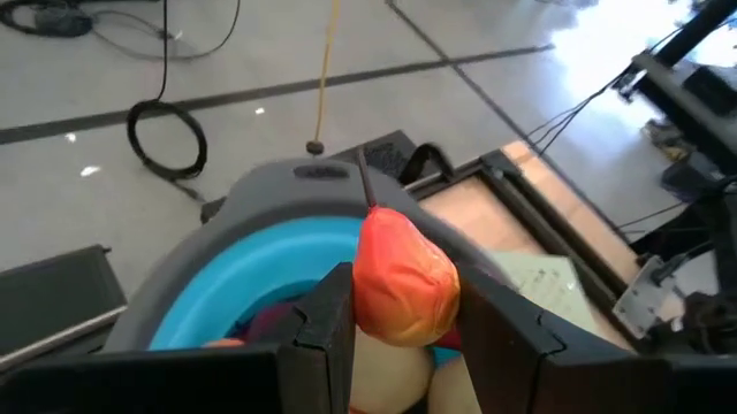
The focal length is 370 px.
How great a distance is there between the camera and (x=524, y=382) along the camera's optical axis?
65 mm

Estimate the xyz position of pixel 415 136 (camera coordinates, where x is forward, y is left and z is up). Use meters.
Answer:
(2.024, -0.237, 0.404)

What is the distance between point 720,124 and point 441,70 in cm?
195.0

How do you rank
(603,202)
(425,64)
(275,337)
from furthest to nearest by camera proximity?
(425,64)
(603,202)
(275,337)

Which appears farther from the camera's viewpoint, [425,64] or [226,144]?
[425,64]

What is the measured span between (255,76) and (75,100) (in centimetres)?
76.2

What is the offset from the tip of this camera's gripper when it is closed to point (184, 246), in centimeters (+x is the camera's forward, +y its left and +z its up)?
(4.8, 8.9, 0.4)

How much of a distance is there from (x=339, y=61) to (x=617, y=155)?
2.111 m

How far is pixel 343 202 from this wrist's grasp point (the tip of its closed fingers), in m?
0.100

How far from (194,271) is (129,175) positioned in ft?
4.753

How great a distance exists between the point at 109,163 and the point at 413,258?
160.2cm

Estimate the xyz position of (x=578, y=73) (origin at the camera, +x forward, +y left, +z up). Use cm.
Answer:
(328.0, -184.1, 122.4)

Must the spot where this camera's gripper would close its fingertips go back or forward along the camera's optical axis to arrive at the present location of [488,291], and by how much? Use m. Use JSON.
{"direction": "back", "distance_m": 0.025}

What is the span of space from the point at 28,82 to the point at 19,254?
0.780m

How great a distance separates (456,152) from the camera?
81.28 inches

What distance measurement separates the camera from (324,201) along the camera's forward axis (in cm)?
19.9

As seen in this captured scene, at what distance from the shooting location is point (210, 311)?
0.580ft

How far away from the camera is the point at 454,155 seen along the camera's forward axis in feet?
6.702

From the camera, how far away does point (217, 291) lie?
0.180 m

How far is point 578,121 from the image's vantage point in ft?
9.141

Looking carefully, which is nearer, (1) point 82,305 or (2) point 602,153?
(1) point 82,305

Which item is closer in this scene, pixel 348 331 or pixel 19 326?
pixel 348 331

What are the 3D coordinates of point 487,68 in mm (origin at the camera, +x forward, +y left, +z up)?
(2763, -866, 1061)

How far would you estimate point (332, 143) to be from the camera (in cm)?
178.8

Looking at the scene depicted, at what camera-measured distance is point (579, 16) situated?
4.152 m

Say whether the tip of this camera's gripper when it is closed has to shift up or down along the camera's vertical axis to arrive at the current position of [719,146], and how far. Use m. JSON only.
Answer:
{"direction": "up", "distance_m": 0.150}

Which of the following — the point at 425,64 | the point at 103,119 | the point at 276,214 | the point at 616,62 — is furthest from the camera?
the point at 616,62
